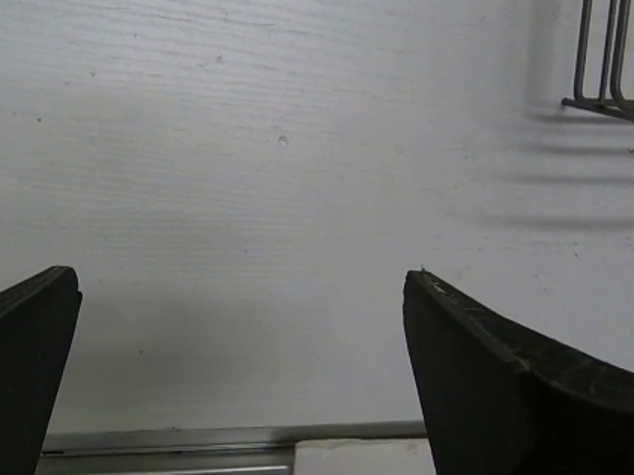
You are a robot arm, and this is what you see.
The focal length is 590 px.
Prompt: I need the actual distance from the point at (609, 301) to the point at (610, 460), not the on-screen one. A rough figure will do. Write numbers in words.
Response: Twenty-nine centimetres.

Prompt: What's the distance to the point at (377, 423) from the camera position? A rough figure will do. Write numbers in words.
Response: Thirty centimetres.

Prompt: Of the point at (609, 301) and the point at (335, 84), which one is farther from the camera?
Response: The point at (609, 301).

